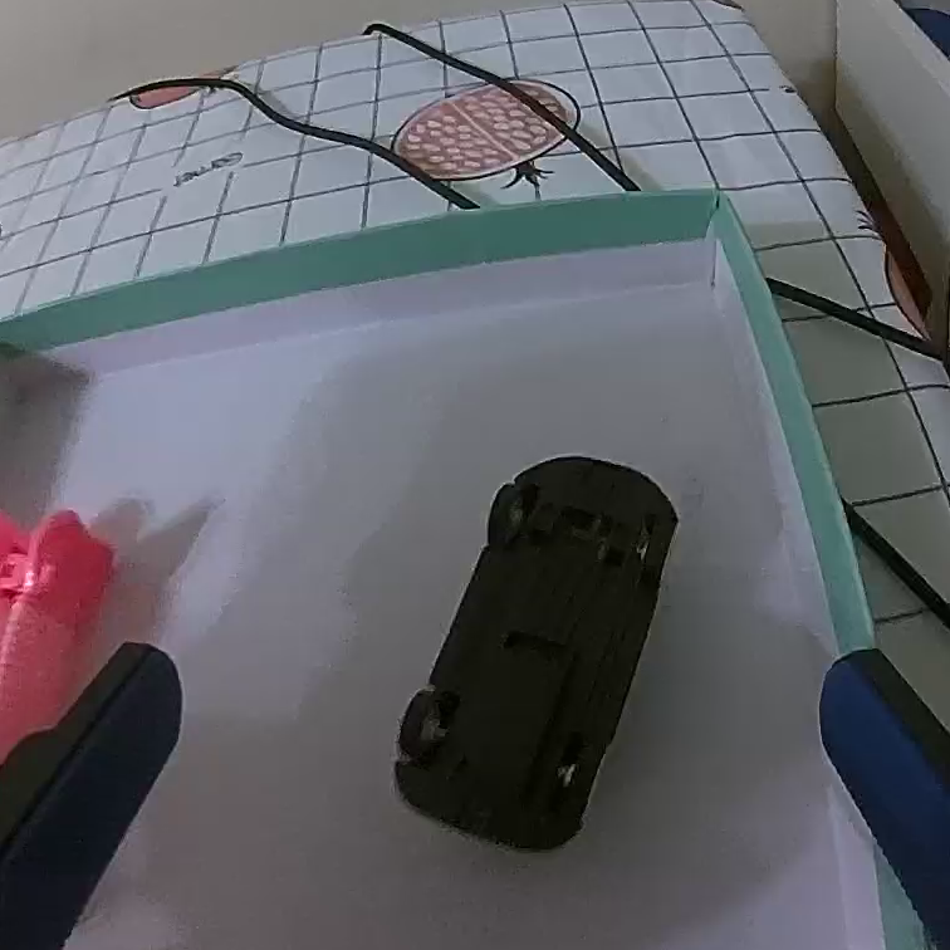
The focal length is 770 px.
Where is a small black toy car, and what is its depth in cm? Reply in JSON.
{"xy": [504, 743], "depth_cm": 12.2}
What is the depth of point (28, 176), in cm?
32.8
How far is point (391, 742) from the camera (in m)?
0.15
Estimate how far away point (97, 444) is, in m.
0.21
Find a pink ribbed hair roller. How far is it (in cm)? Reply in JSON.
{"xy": [43, 583], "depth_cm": 15.8}
